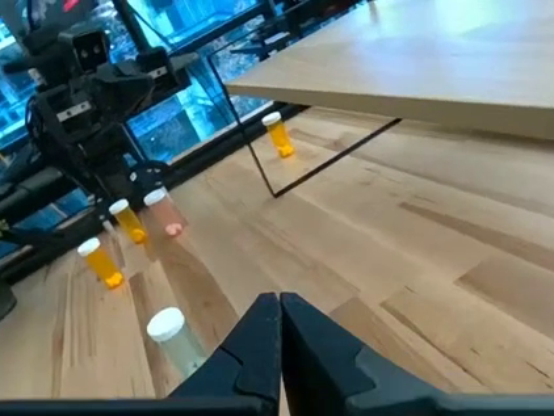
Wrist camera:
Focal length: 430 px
Euclidean distance, fingertips → the white cap @ (166, 323), in millimeters?
Answer: approx. 200 millimetres
